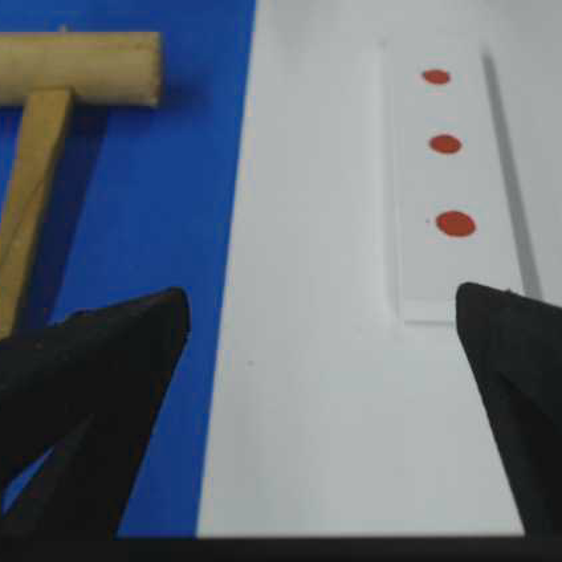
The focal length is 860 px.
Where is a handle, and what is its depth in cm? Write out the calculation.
Location: (47, 112)
Edge pixels: (3, 212), (40, 221)
Span in pixels = √((40 − 3)² + (221 − 212)²) = 38 px
Physical span ≈ 2.0 cm
Distance = focal length × physical span ÷ span in pixels = 860 × 2.0 ÷ 38 = 45.3 cm
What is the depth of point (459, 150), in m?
0.46
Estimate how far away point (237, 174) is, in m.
0.47
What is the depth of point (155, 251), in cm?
43.0
